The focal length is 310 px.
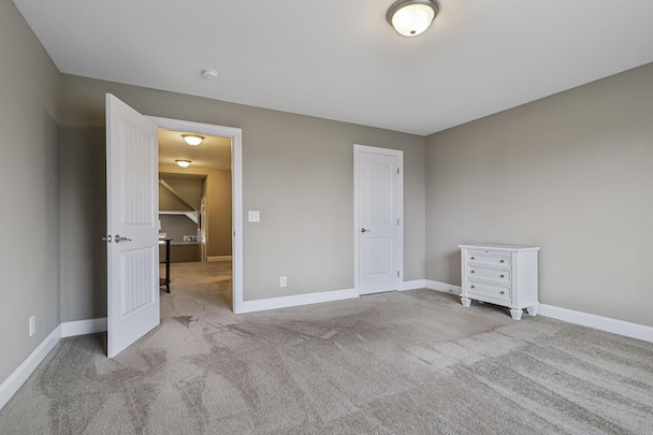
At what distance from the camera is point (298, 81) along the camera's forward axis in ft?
9.86

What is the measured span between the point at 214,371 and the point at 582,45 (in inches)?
144

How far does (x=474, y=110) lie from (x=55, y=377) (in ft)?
15.2

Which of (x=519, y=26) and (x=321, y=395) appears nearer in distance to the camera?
(x=321, y=395)

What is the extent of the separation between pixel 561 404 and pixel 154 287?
10.7ft

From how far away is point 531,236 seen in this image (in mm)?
3516

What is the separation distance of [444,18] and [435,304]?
10.0 feet

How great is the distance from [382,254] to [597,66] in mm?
3004

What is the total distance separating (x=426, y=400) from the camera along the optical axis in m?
1.78

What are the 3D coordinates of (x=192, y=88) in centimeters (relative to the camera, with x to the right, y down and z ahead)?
(-136, -131, 318)

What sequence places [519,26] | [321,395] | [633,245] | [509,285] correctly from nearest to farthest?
[321,395] → [519,26] → [633,245] → [509,285]

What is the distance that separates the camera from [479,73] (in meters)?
2.84

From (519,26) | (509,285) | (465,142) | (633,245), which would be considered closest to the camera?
(519,26)

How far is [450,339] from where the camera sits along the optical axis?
2.70 m

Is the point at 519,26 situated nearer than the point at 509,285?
Yes

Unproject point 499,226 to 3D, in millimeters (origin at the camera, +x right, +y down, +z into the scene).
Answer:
(2162, 108, 3863)

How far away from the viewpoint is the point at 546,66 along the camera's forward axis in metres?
2.70

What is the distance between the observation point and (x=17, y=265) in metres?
1.98

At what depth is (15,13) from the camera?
6.44 ft

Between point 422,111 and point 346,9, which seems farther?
point 422,111

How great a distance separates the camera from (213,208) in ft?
28.6

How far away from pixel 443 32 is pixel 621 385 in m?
2.59

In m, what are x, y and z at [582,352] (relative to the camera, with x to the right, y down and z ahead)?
(2.01, 1.06, 2.42)
